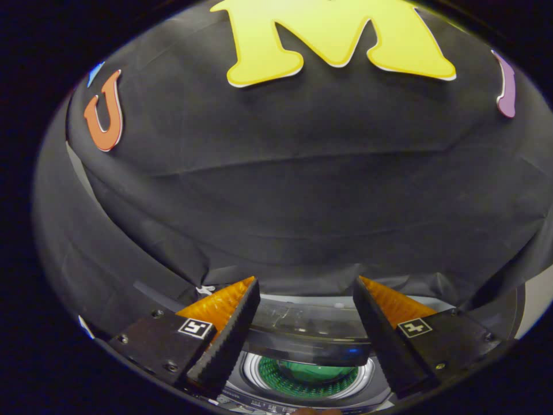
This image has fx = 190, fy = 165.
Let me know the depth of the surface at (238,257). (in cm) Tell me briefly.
65.1 centimeters.
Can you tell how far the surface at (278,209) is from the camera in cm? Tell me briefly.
Depth: 44.6 centimeters.
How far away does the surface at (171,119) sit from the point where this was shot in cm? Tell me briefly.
30.4 centimeters, roughly.
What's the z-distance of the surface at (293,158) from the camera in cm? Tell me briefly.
Roughly 33.4 centimeters.
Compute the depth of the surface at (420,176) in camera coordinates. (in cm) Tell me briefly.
29.1 centimeters, roughly.
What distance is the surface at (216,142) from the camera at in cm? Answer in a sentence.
Its depth is about 33.7 centimeters.
